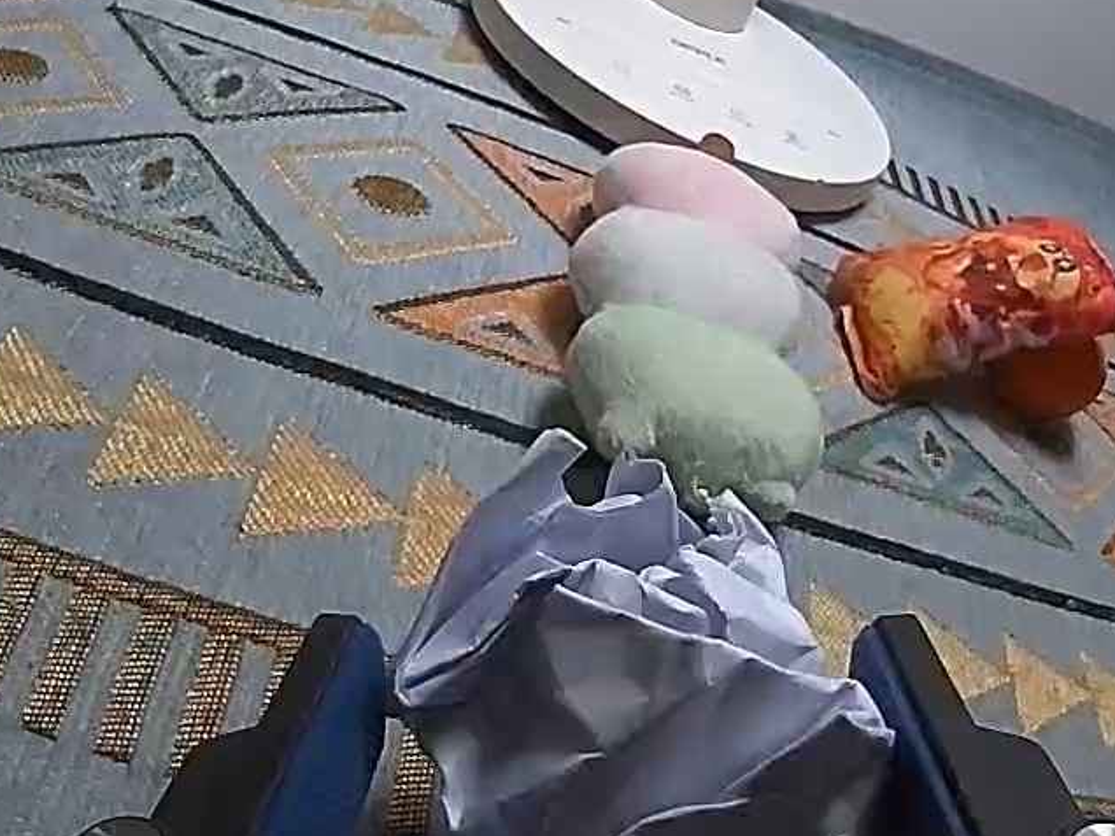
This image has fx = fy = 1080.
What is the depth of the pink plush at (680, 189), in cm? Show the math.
True size ≈ 5.1 cm
Opposite edges: (602, 168), (795, 221)
Size in pixels = √((795 − 602)² + (221 − 168)²) = 200 px
Distance from the camera = focal length × true size ÷ size in pixels = 1080 × 5.1 ÷ 200 = 27.5 cm
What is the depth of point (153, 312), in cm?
18.9
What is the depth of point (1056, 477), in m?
0.288
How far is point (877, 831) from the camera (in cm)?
9.8
